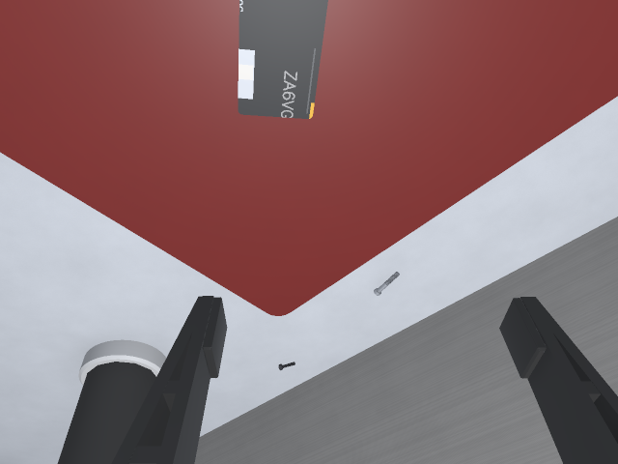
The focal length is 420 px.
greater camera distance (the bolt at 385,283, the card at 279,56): The bolt
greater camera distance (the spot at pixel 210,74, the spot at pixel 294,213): The spot at pixel 294,213
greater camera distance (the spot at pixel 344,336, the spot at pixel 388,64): The spot at pixel 344,336
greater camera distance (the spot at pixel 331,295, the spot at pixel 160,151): The spot at pixel 331,295
